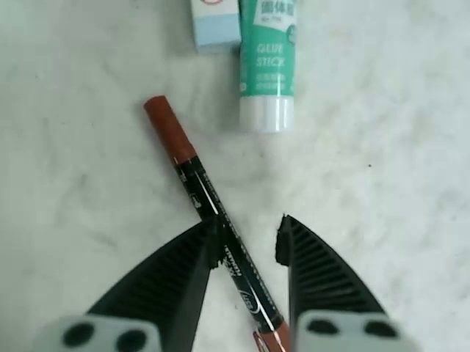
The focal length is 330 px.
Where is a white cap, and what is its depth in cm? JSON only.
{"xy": [266, 114], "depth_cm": 11.7}
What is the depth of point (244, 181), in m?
0.135
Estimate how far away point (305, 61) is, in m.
0.131
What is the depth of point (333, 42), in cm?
13.1
